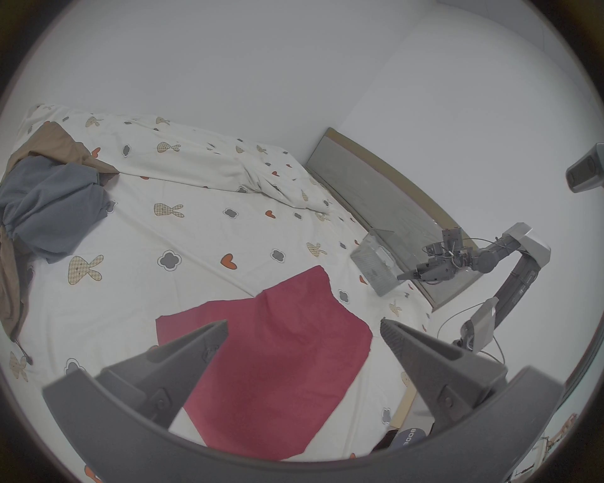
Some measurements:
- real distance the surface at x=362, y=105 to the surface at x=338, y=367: 168 centimeters
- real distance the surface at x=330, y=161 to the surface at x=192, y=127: 97 centimeters
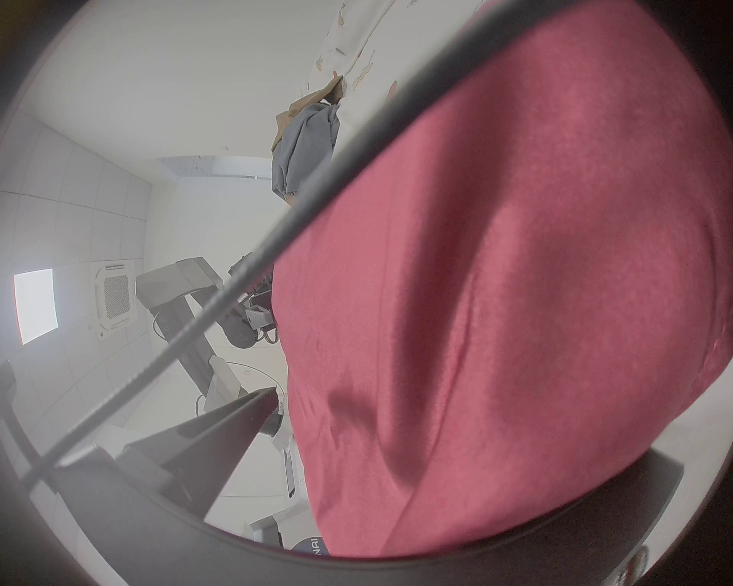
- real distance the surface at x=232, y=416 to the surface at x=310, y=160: 53 centimeters
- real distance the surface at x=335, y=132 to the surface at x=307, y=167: 11 centimeters
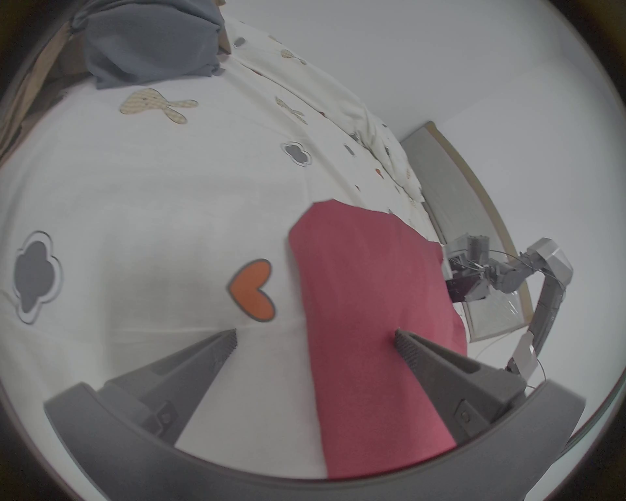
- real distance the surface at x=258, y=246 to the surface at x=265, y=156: 11 centimeters
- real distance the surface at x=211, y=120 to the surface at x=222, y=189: 10 centimeters
